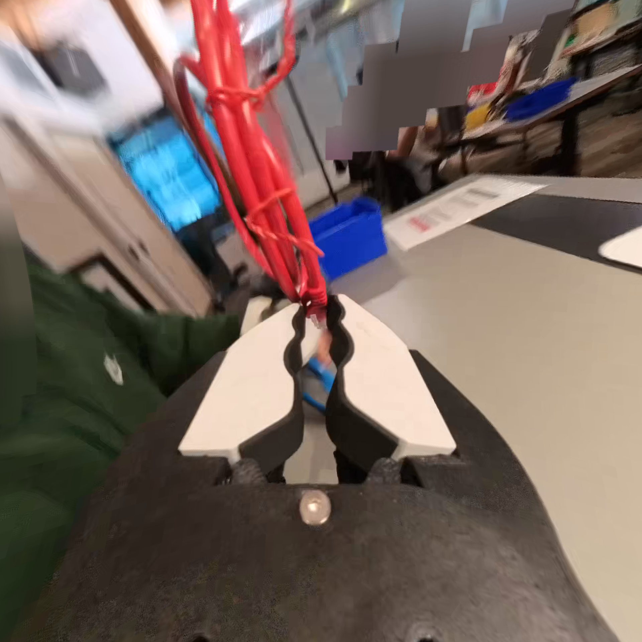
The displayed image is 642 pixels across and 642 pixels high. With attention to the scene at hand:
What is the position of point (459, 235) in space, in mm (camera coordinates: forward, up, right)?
(518, 164, 267)

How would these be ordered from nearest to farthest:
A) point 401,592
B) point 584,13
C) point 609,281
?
point 401,592, point 609,281, point 584,13

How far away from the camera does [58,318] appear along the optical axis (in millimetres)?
310

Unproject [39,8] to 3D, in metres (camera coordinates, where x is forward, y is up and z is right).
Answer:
(2.727, 3.163, -2.848)

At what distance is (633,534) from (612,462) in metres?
0.04

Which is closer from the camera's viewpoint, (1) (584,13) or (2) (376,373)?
(2) (376,373)

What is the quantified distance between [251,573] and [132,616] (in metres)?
0.02

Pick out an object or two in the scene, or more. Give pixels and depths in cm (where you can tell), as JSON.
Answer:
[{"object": "blue bin", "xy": [350, 232], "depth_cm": 55.5}, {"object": "bundled red ethernet cord", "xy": [257, 167]}, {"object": "printed sheet", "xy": [451, 211], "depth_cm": 62.5}]

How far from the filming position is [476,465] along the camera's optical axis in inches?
2.38

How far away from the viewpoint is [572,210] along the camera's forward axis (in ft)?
1.39

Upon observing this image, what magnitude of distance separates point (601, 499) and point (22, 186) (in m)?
3.47

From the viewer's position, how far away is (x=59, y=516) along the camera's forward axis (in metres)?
0.21

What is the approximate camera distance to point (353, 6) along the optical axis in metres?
4.68

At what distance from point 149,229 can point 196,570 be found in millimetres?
4346

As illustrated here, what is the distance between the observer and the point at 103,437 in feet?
0.88

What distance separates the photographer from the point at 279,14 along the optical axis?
365.9 centimetres

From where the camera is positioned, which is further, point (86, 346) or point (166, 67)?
point (166, 67)

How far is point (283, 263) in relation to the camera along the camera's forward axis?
0.12 metres
